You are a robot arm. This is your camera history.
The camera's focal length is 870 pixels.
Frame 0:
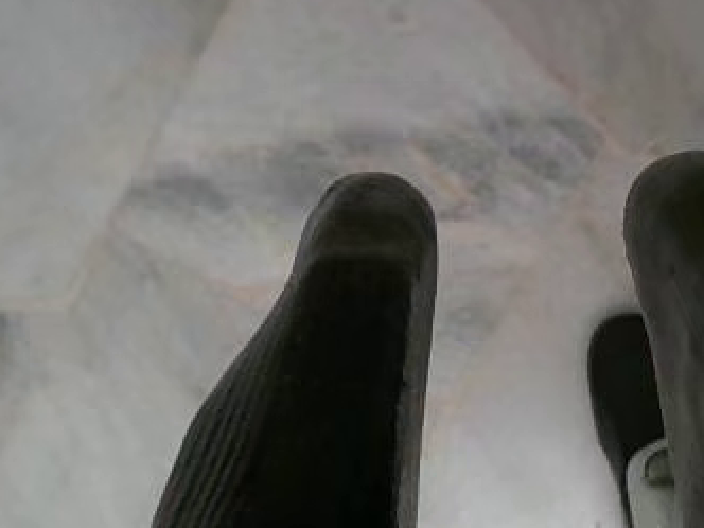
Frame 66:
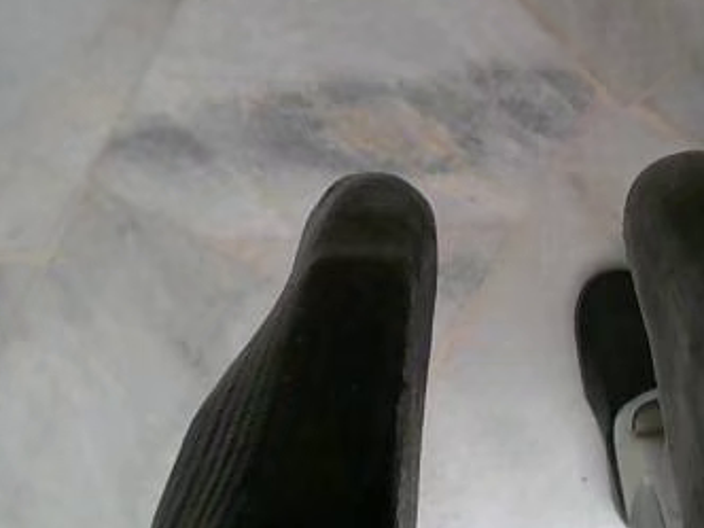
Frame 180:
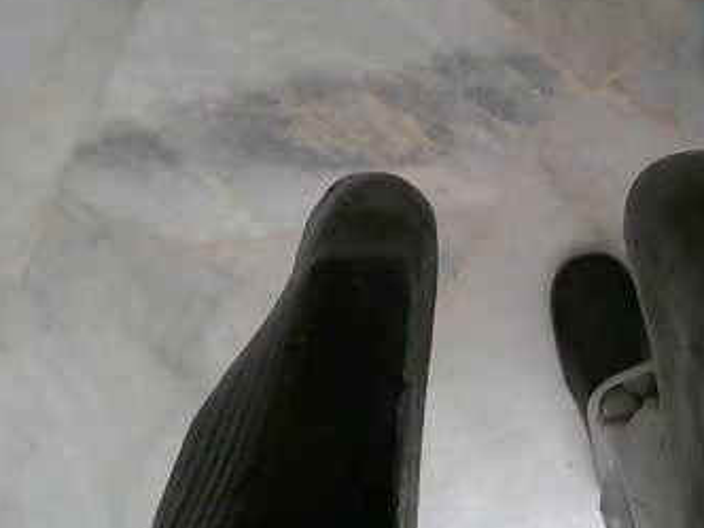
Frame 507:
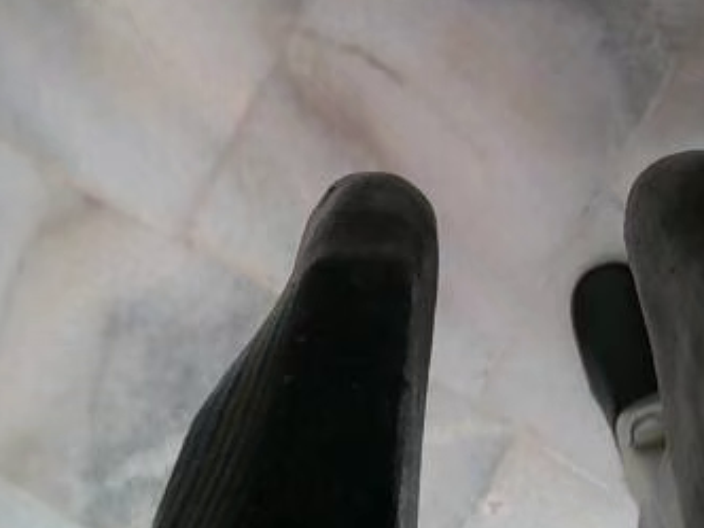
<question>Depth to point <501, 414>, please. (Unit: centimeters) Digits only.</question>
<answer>68.2</answer>
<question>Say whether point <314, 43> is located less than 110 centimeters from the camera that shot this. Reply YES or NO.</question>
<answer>YES</answer>
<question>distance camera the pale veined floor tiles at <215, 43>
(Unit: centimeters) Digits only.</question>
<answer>71.8</answer>
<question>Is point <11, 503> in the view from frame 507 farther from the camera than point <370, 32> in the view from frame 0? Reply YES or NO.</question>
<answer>YES</answer>
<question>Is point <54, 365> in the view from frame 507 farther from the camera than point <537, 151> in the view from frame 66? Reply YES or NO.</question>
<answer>YES</answer>
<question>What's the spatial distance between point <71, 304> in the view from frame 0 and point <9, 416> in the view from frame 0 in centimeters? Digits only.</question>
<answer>10.0</answer>
